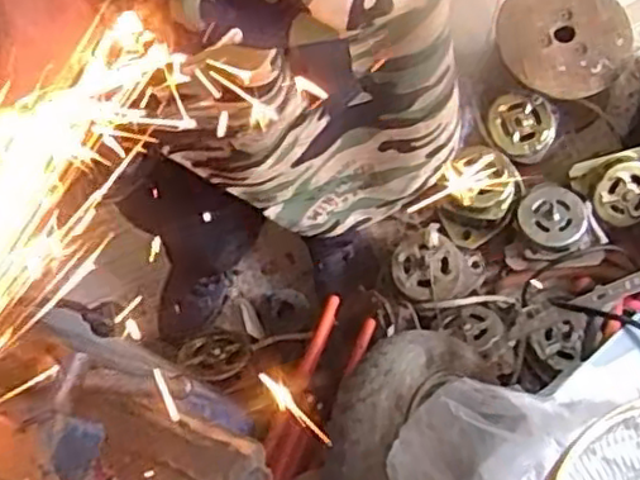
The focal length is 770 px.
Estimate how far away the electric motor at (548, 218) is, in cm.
126.5
